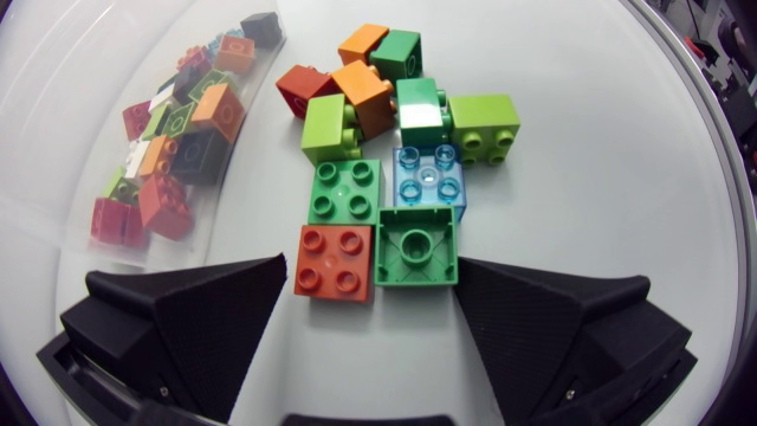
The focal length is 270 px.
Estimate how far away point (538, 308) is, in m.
0.048
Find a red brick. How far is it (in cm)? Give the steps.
Pixel: (335, 259)
Edges: (332, 300), (334, 225)
Apparent span = sqrt((334 - 332)^2 + (300 - 225)^2) = 75 px
Physical span: about 3.1 cm
Depth = focal length * physical span / apparent span = 270 * 3.1 / 75 = 11.2 cm
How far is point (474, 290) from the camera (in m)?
0.085
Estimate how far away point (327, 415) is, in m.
0.094
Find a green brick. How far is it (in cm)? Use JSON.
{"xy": [415, 246], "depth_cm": 10.6}
